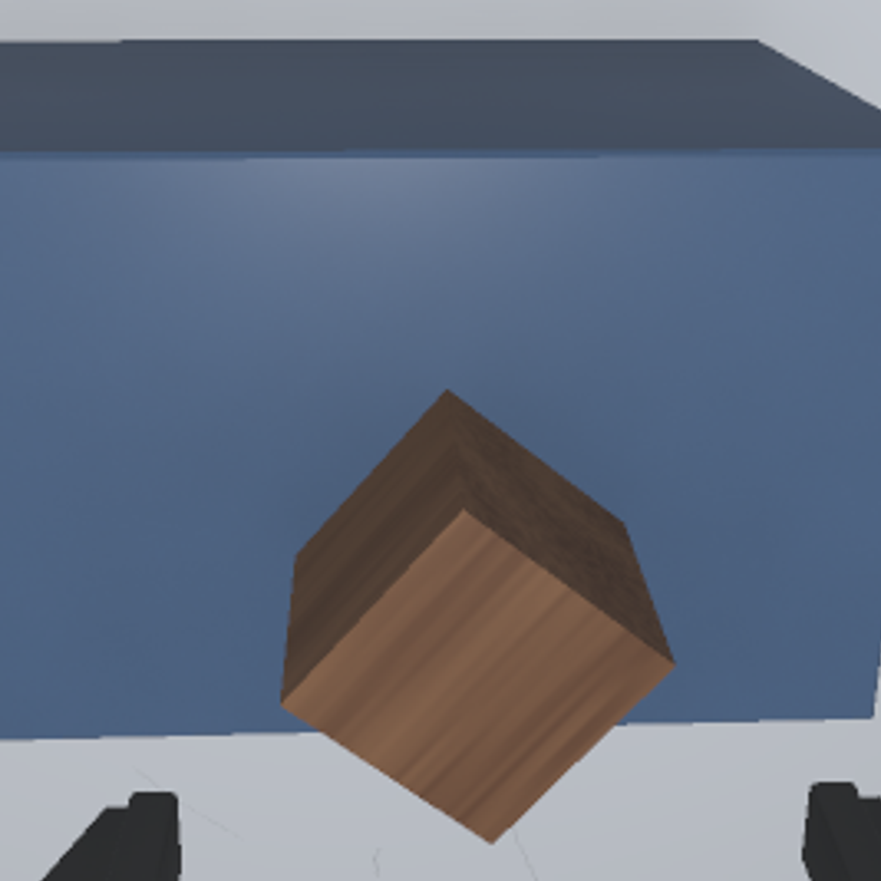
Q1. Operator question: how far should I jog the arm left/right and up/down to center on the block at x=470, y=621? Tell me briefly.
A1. The offset is 0.2 cm left and 1.7 cm up.

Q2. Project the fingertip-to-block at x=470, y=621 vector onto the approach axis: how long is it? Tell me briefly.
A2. About 1.2 cm along the axis.

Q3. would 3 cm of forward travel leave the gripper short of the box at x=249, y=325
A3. yes

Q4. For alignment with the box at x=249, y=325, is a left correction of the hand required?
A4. yes

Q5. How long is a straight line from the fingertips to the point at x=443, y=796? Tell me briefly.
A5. The point at x=443, y=796 is 1.4 cm away.

